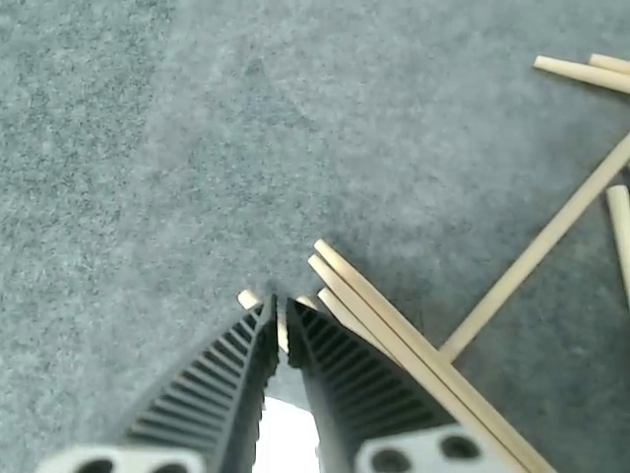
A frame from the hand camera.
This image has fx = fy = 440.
Say which is more distant from the camera: the point at 593,328 or the point at 140,150. -> The point at 140,150
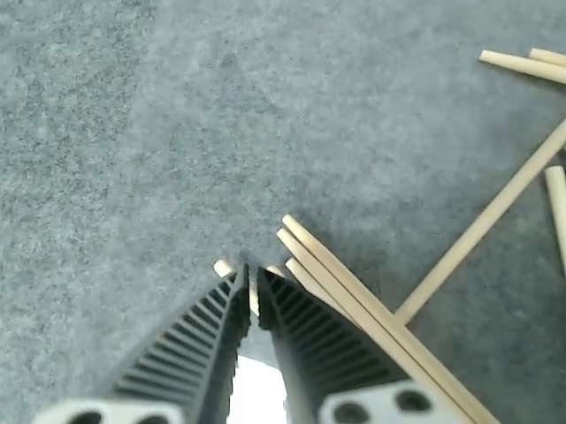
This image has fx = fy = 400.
Say which is more distant from the camera: the point at 439,263 or the point at 38,136. -> The point at 38,136
